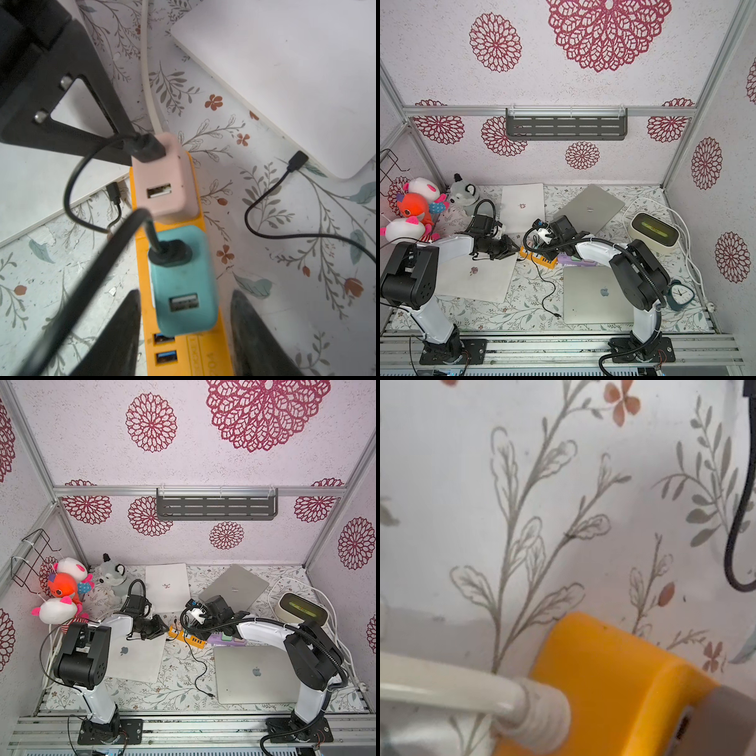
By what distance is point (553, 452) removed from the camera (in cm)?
10.0

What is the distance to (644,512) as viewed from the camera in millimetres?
121

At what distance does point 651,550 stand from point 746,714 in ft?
0.140

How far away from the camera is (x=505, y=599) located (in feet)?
0.329

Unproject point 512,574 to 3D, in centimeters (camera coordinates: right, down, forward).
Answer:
(-1.1, 0.1, 10.0)

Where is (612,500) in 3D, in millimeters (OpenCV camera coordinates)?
(9, -14, 113)

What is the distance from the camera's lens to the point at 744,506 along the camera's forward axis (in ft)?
0.481

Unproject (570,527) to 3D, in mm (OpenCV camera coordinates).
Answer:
(0, -8, 107)

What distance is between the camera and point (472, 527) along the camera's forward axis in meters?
0.092

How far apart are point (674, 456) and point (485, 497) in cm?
5.3

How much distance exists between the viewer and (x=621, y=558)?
0.391 feet

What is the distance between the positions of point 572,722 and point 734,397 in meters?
0.089

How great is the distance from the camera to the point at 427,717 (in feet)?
0.310

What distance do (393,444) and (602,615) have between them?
0.060m

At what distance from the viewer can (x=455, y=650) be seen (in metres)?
0.095

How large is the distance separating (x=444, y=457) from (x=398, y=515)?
1.2cm

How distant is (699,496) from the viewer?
13.5 cm

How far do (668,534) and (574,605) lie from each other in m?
0.033
